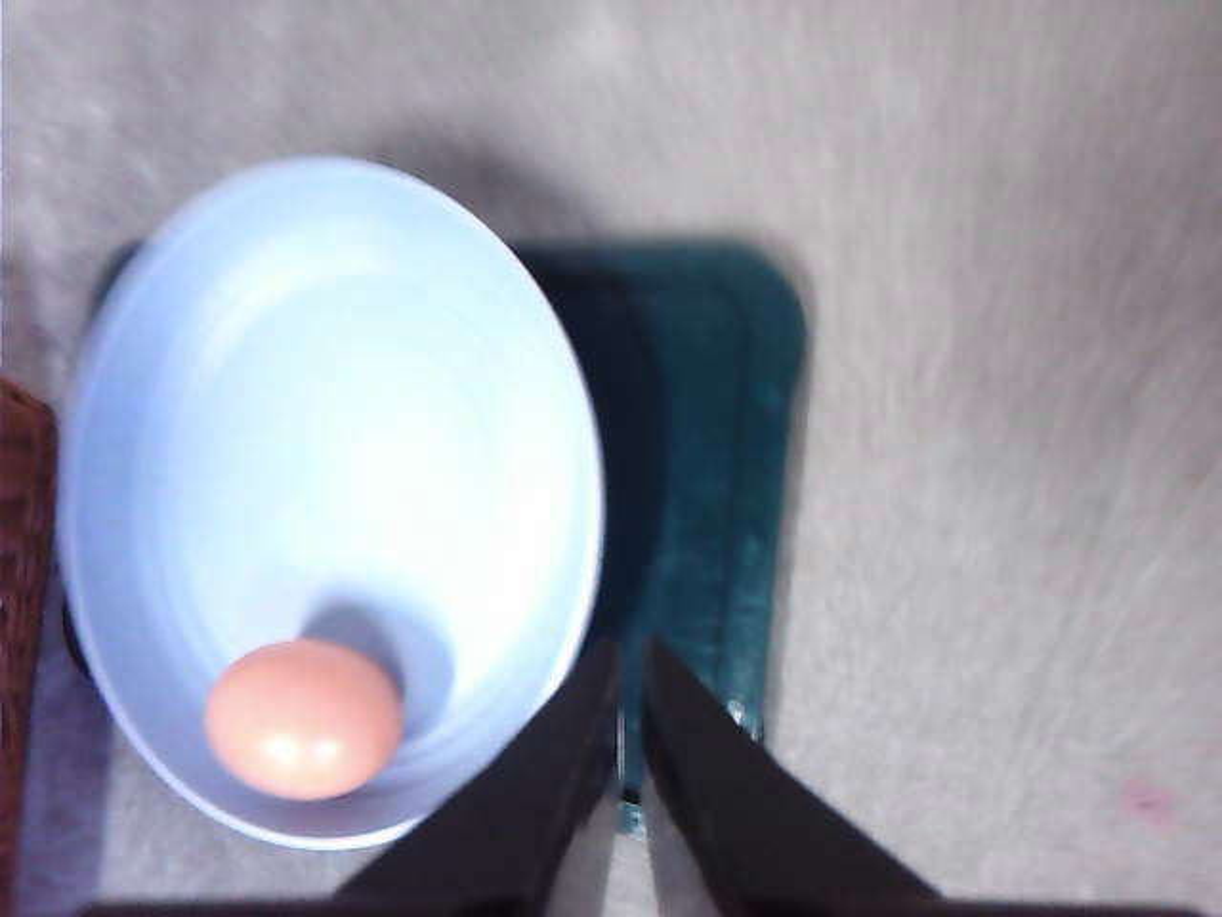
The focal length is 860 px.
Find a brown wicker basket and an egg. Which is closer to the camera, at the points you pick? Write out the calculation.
Brown wicker basket: pixel (27, 421), depth ≈ 32.8 cm
Egg: pixel (302, 717), depth ≈ 23.5 cm
Depths: 23.5 < 32.8
Closer: egg
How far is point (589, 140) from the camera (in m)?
0.257
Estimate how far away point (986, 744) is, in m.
0.213
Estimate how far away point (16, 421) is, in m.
0.322
